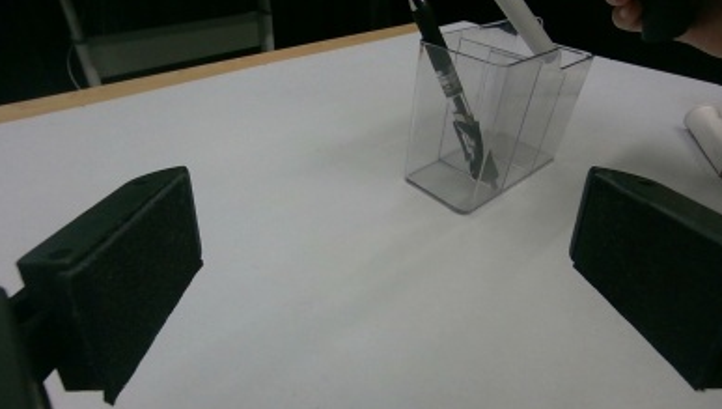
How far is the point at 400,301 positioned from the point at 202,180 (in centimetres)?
17.5

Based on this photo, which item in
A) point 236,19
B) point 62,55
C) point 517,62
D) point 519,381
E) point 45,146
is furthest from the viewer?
point 236,19

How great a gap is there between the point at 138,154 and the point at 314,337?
0.226m

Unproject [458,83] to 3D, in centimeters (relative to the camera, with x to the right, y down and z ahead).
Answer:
(5.6, -7.1, 23.4)

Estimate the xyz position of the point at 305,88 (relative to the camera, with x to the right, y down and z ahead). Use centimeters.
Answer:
(-6.2, -12.8, 44.3)

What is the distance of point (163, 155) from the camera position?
32.0cm

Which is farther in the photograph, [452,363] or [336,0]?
[336,0]

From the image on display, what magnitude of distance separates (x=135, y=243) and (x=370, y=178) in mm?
247

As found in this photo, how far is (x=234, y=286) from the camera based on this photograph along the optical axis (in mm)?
217

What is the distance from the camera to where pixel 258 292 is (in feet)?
0.704

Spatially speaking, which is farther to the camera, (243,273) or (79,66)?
(79,66)

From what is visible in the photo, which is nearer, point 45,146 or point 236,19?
point 45,146

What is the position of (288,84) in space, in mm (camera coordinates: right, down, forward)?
(-81, -133, 448)

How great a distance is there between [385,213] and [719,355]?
0.691 feet

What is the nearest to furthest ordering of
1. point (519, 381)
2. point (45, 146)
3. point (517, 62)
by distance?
point (519, 381) → point (517, 62) → point (45, 146)

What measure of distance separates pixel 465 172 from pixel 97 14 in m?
1.850

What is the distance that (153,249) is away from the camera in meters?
0.069

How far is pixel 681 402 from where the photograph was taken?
17.7cm

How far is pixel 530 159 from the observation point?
0.300 m

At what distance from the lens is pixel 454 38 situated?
0.264m

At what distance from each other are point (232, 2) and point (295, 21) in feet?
0.973

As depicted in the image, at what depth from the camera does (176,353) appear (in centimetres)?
18.4

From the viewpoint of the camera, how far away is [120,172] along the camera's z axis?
0.298 m
